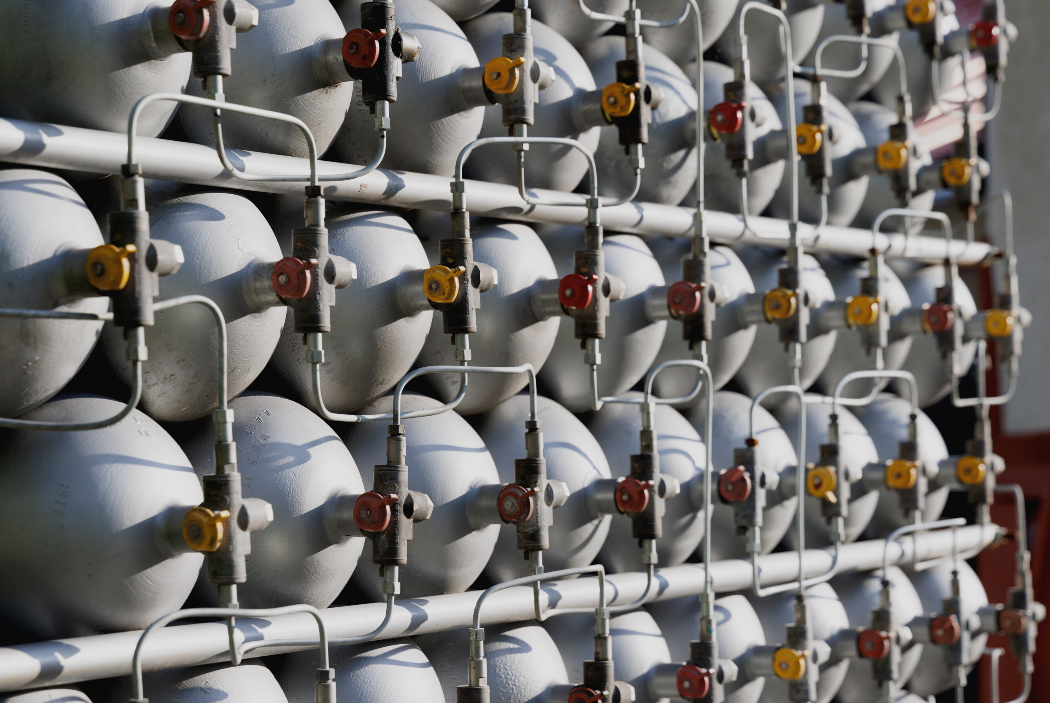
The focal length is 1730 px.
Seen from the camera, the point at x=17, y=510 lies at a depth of 5 feet.
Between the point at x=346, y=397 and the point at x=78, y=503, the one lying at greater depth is the point at x=346, y=397.
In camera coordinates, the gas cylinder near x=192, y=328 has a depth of 6 feet.
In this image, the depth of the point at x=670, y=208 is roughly 7 feet.
